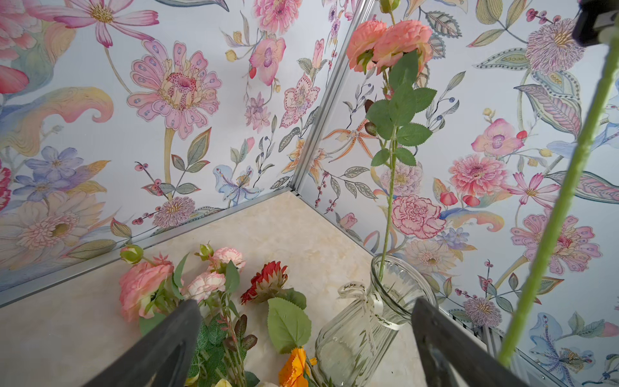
1. which direction should the gripper slide sideways so it gets closer to the vase located at (355,337)? Return JSON.
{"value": "right"}
2. If the gripper's fingertips can travel only 780 millimeters, is the red bloom located at (267,282) within reach? Return JSON.
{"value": true}
3. Which vertical direction in the image leads the gripper away from the vase located at (355,337)? Return JSON.
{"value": "up"}
